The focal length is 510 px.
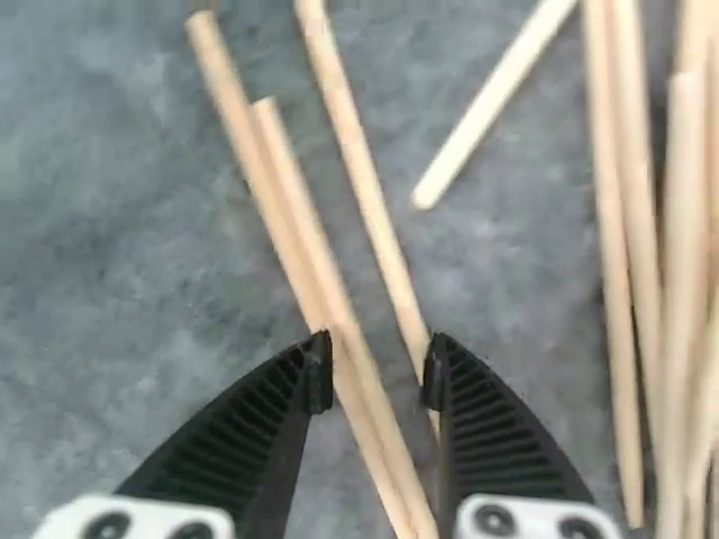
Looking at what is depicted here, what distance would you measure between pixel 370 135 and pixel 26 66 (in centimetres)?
7.4

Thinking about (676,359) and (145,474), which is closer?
(145,474)

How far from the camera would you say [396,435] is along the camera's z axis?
0.429 ft

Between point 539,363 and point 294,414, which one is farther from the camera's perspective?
point 539,363

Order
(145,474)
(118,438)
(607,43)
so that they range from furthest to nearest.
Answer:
(118,438) > (607,43) > (145,474)

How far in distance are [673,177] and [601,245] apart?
0.02 m

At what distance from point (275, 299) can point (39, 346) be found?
0.192 ft

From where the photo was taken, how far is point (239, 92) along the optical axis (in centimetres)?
11.0

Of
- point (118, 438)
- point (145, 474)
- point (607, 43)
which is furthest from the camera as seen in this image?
point (118, 438)

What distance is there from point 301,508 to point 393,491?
2.5 centimetres

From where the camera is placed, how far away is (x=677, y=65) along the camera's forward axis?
111 mm

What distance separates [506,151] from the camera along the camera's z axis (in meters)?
0.12

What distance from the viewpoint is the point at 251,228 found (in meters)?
0.12

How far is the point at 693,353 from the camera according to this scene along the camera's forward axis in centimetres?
12.4

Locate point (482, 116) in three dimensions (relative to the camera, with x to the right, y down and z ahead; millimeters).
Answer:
(25, -34, 112)

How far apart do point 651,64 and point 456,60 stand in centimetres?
4.3

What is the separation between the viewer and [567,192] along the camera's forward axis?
11.8 cm

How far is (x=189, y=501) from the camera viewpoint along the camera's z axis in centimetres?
8.0

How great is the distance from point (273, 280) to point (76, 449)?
0.07 m

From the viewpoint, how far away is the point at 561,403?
13.0 cm

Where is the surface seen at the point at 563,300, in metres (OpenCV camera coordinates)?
(0.047, 0.007, 0.124)

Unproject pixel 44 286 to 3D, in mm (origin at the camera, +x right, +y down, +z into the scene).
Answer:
(-77, 4, 119)

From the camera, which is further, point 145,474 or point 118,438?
point 118,438
